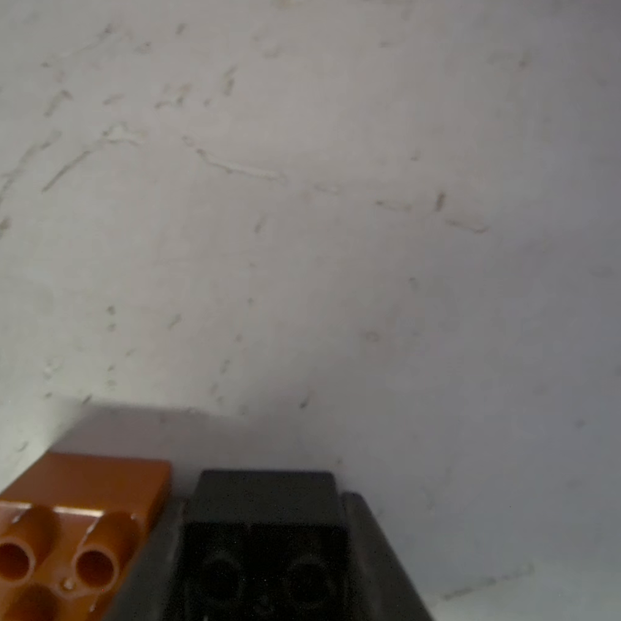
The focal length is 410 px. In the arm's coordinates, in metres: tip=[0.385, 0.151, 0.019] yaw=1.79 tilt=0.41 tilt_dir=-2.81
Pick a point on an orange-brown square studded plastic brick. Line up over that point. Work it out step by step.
Orange-brown square studded plastic brick: pixel (77, 517)
Where the gripper would land: (263, 520)
Offset right in the image ≈ -0.036 m
Offset up in the image ≈ 0.008 m
Image right, in the arm's axes = (cos(yaw), sin(yaw)) = (cos(1.79), sin(1.79)) = (-0.217, 0.976)
Image up, in the arm's axes = (-sin(yaw), cos(yaw)) = (-0.976, -0.217)
Move = offset right × image right + offset up × image up = -0.036 × (-0.217, 0.976) + 0.008 × (-0.976, -0.217) = (0.000, -0.037) m
New position = tip + move = (0.385, 0.151) + (0.000, -0.037) = (0.385, 0.114) m
Distance to move = √(0.000² + (-0.037)²) = 0.037 m
Lined up to begin with (within 0.02 m)? 0.037 ≥ 0.02, so no
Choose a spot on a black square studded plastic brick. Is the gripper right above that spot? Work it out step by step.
Black square studded plastic brick: pixel (266, 530)
Where the gripper would land: (263, 520)
Offset right in the image ≈ 0.002 m
Offset up in the image ≈ 0.008 m (as if seen from straight overhead; perspective puts the point's pixel below the landing spot)
Image right, in the arm's axes = (cos(yaw), sin(yaw)) = (cos(1.79), sin(1.79)) = (-0.217, 0.976)
Image up, in the arm's axes = (-sin(yaw), cos(yaw)) = (-0.976, -0.217)
Move = offset right × image right + offset up × image up = 0.002 × (-0.217, 0.976) + 0.008 × (-0.976, -0.217) = (-0.008, 0.000) m
New position = tip + move = (0.385, 0.151) + (-0.008, 0.000) = (0.377, 0.151) m
Distance to move = √((-0.008)² + 0.000²) = 0.008 m
Lined up (within 0.02 m)? 0.008 < 0.02, so yes
